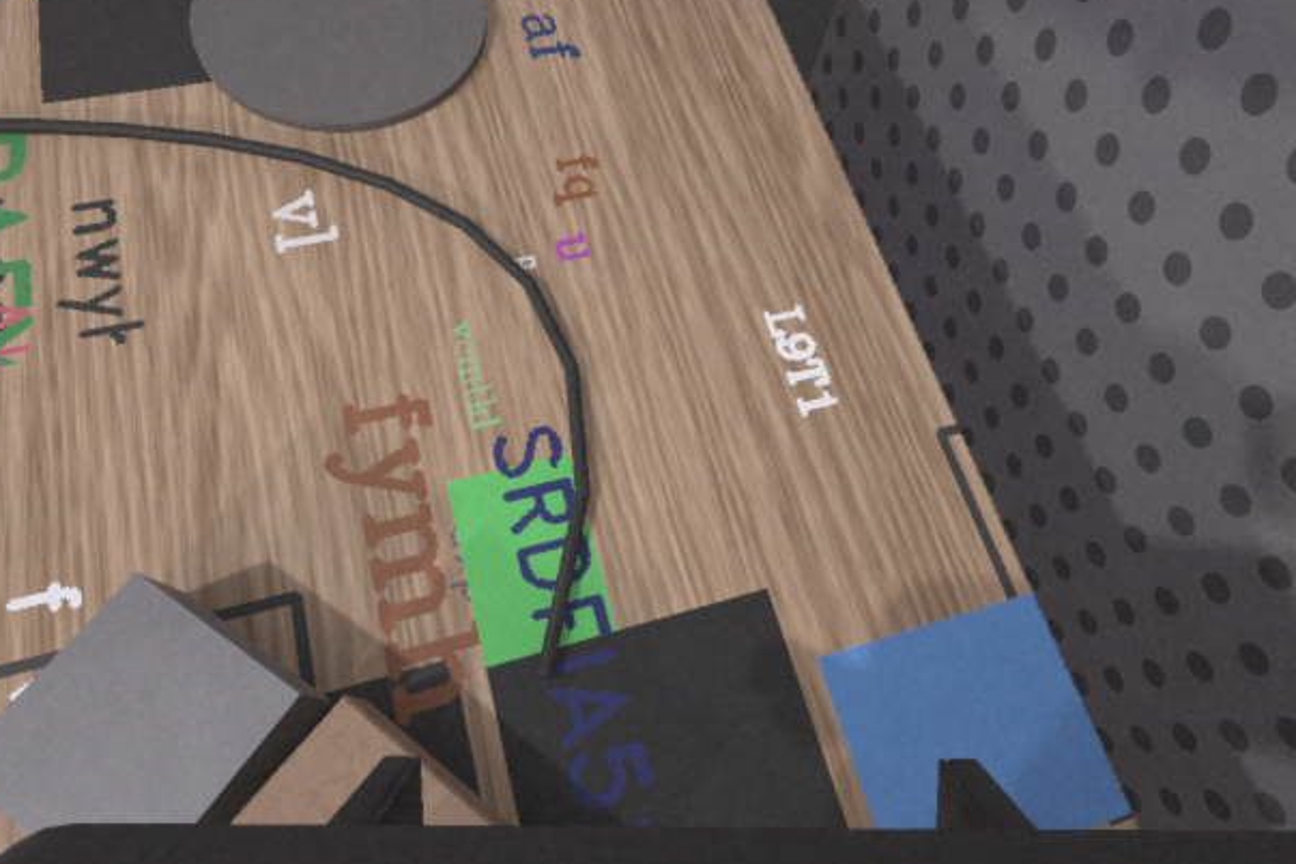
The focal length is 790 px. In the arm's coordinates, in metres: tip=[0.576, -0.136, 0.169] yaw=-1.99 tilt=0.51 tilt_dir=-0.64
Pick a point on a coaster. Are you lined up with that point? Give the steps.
Coaster: pixel (338, 26)
Spot straight below the gripper: (634, 778)
Error right in the image ≈ -0.107 m
Error up in the image ≈ 0.241 m
Image right, in the arm's axes = (cos(yaw), sin(yaw)) = (cos(-1.99), sin(-1.99)) = (-0.407, -0.913)
Image up, in the arm's axes = (-sin(yaw), cos(yaw)) = (0.913, -0.407)
Move = error right × image right + error up × image up = -0.107 × (-0.407, -0.913) + 0.241 × (0.913, -0.407) = (0.264, 0.000) m
Target = tip + move = (0.576, -0.136) + (0.264, 0.000) = (0.840, -0.136) m
Length of the move = √(0.264² + 0.000²) = 0.264 m
Lined up (within 0.02 m)? 0.264 ≥ 0.02, so no
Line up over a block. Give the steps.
Block: pixel (145, 721)
Spot straight below the gripper: (634, 778)
Error right in the image ≈ -0.109 m
Error up in the image ≈ 0.013 m
Image right, in the arm's axes = (cos(yaw), sin(yaw)) = (cos(-1.99), sin(-1.99)) = (-0.407, -0.913)
Image up, in the arm's axes = (-sin(yaw), cos(yaw)) = (0.913, -0.407)
Move = error right × image right + error up × image up = -0.109 × (-0.407, -0.913) + 0.013 × (0.913, -0.407) = (0.056, 0.094) m
Target = tip + move = (0.576, -0.136) + (0.056, 0.094) = (0.632, -0.042) m
Length of the move = √(0.056² + 0.094²) = 0.109 m
Lined up before moving (within 0.02 m)? 0.109 ≥ 0.02, so no
